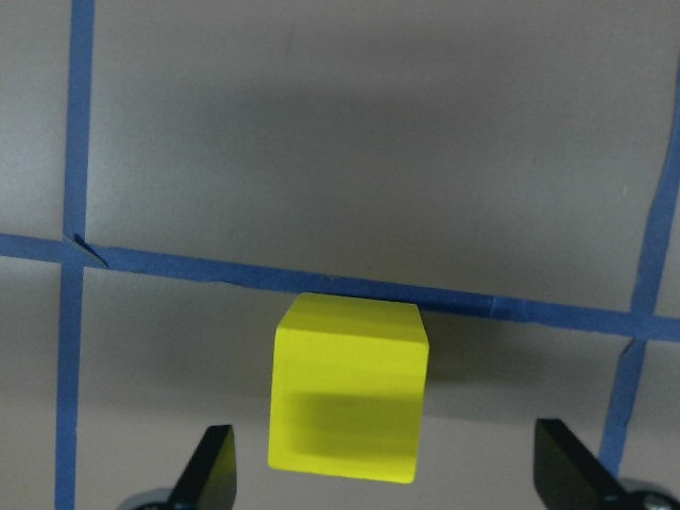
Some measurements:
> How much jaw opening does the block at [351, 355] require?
0.049 metres
